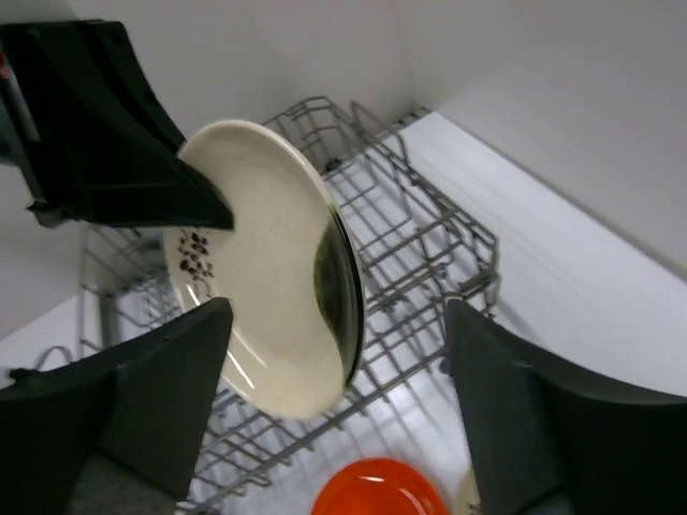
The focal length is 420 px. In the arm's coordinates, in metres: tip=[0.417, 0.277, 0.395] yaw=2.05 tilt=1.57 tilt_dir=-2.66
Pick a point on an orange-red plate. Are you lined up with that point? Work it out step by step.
Orange-red plate: pixel (376, 485)
Going straight down, the gripper lands at: (351, 335)
Gap right in the picture ≈ -0.074 m (measured in the arm's xy plane; from this camera angle, the point appears right of the landing spot)
Gap up in the picture ≈ 0.017 m (measured in the arm's xy plane; from this camera angle, the point appears below the landing spot)
Picture right, in the arm's axes = (cos(yaw), sin(yaw)) = (cos(2.05), sin(2.05)) = (-0.461, 0.887)
Picture up, in the arm's axes = (-sin(yaw), cos(yaw)) = (-0.887, -0.461)
Move = gap right × picture right + gap up × picture up = -0.074 × (-0.461, 0.887) + 0.017 × (-0.887, -0.461) = (0.019, -0.073) m
New position = tip + move = (0.417, 0.277) + (0.019, -0.073) = (0.436, 0.204) m
Length of the move = √(0.019² + (-0.073)²) = 0.075 m
Lined up (within 0.02 m)? 0.075 ≥ 0.02, so no
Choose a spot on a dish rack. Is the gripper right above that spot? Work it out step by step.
Dish rack: pixel (425, 252)
Going straight down, the gripper lands at: (351, 335)
Gap right in the picture ≈ 0.013 m
Gap up in the picture ≈ 0.292 m
Picture right, in the arm's axes = (cos(yaw), sin(yaw)) = (cos(2.05), sin(2.05)) = (-0.461, 0.887)
Picture up, in the arm's axes = (-sin(yaw), cos(yaw)) = (-0.887, -0.461)
Move = gap right × picture right + gap up × picture up = 0.013 × (-0.461, 0.887) + 0.292 × (-0.887, -0.461) = (-0.265, -0.123) m
New position = tip + move = (0.417, 0.277) + (-0.265, -0.123) = (0.152, 0.154) m
Length of the move = √((-0.265)² + (-0.123)²) = 0.292 m
Lined up (within 0.02 m)? 0.292 ≥ 0.02, so no
